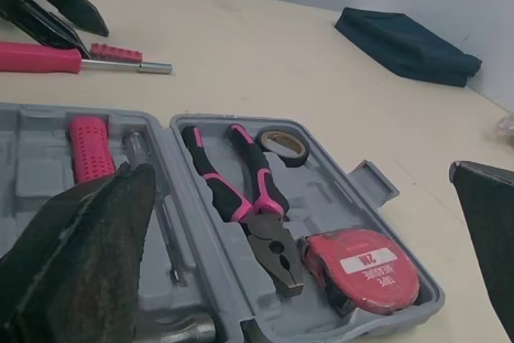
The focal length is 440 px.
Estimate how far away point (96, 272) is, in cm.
6.5
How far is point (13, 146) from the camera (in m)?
0.260
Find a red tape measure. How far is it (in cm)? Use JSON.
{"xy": [362, 270], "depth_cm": 24.0}
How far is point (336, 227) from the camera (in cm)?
28.0
